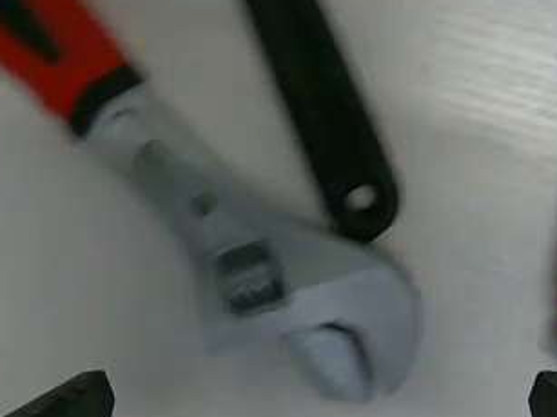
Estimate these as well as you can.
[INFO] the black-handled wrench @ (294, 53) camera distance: 20.9 centimetres
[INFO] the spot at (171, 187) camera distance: 22.0 centimetres
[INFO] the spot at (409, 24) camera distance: 21.0 centimetres
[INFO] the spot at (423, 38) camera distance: 21.1 centimetres
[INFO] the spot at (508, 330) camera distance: 22.4 centimetres
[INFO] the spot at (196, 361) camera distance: 24.0 centimetres
